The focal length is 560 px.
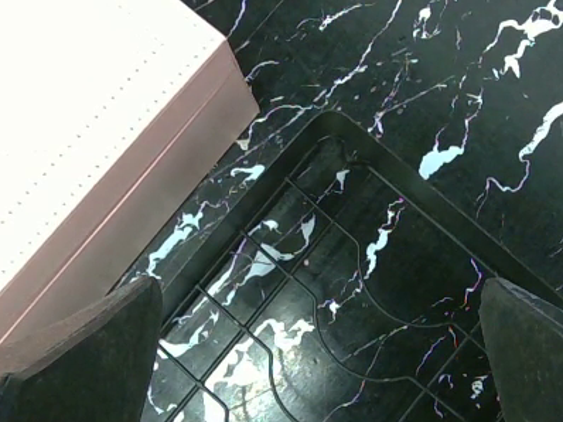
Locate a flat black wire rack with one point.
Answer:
(334, 354)

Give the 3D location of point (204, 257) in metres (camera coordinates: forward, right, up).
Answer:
(0.310, -0.042, -0.025)

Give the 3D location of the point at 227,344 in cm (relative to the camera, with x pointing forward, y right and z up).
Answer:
(30.5, -2.9, -7.3)

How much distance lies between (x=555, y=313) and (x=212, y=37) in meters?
0.156

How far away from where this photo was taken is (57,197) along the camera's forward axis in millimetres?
208

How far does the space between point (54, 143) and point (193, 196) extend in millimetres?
111

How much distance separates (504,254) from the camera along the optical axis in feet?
0.958

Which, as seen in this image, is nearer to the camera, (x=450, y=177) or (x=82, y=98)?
(x=82, y=98)

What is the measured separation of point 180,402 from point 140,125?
167 millimetres

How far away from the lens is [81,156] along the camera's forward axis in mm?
210

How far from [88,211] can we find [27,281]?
34mm

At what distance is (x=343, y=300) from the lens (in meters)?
0.301

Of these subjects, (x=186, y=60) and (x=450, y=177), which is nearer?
(x=186, y=60)

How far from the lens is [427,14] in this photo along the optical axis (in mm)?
311

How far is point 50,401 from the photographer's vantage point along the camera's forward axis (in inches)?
3.60

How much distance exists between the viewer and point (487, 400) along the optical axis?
288 millimetres

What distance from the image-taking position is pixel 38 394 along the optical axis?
3.47 inches

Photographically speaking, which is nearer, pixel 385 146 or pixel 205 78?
pixel 205 78
